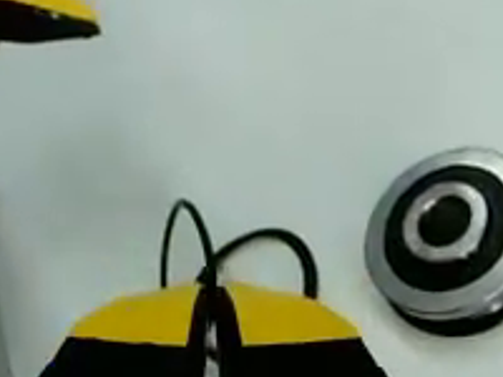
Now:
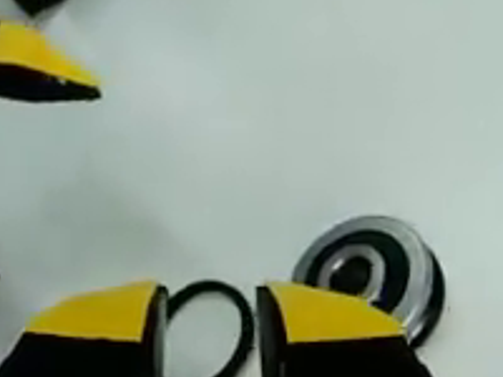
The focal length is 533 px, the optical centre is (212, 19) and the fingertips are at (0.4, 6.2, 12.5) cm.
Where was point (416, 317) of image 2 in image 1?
out of view
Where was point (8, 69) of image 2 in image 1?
out of view
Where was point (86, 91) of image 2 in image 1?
[83, 27]
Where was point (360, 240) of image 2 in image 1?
[457, 176]
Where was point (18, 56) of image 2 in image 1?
out of view
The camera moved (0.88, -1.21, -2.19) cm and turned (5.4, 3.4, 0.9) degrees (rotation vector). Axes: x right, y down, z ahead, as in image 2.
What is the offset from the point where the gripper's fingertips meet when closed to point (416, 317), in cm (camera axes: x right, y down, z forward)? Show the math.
Match in image 1: out of view, so can't triangulate
Estimated depth ≈ 11.2 cm
Right of the camera ≈ 5.1 cm
Down from the camera ≈ 7.5 cm
From the fingertips = (right, down, depth) - fingertips = (5.1, 7.5, 11.2) - (0.4, 6.2, 12.5) = (4.7, 1.3, -1.3) cm
Between the fingers? maybe
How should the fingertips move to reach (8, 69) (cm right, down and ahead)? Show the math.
Match in image 1: out of view, so can't triangulate
Estimated depth ≈ 19.2 cm
Right of the camera ≈ -7.8 cm
Down from the camera ≈ 1.9 cm
From the fingertips = (right, down, depth) - fingertips = (-7.8, 1.9, 19.2) - (0.4, 6.2, 12.5) = (-8.2, -4.3, 6.7) cm
Between the fingers? no
